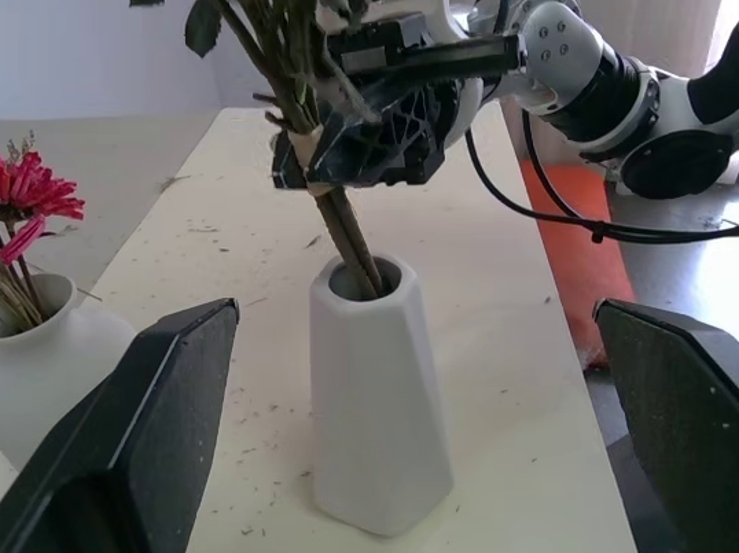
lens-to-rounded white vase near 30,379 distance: 22.1 cm.
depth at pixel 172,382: 7.1 cm.
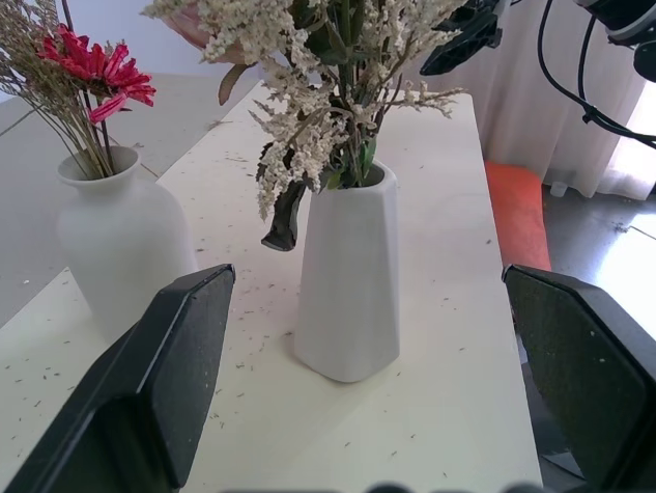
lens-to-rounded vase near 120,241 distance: 23.3 cm.
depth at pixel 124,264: 23.9 cm.
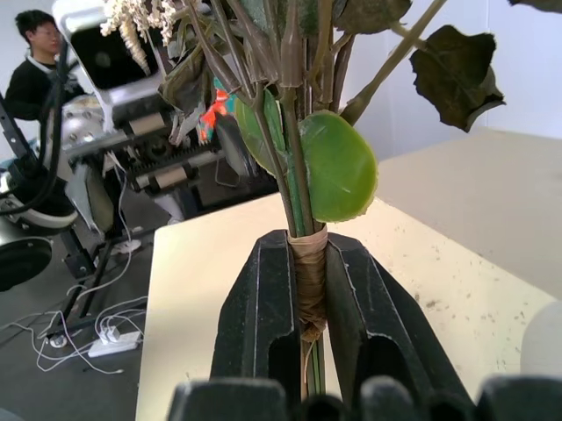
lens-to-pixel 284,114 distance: 8.2 cm.
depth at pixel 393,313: 6.4 cm.
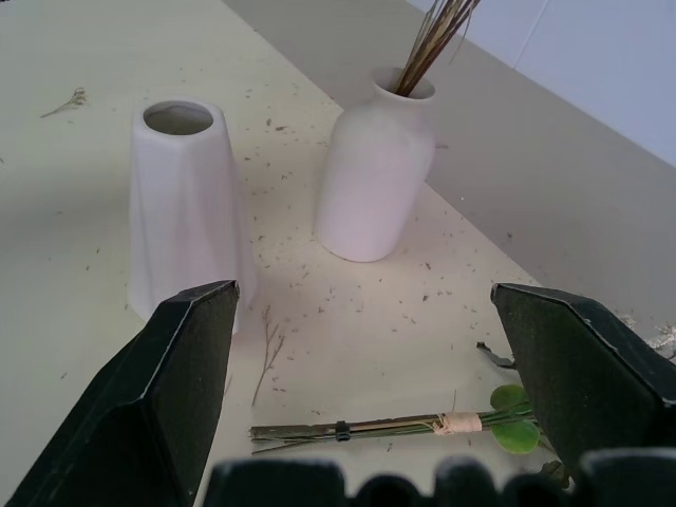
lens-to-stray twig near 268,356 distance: 27.2 cm.
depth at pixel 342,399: 26.2 cm.
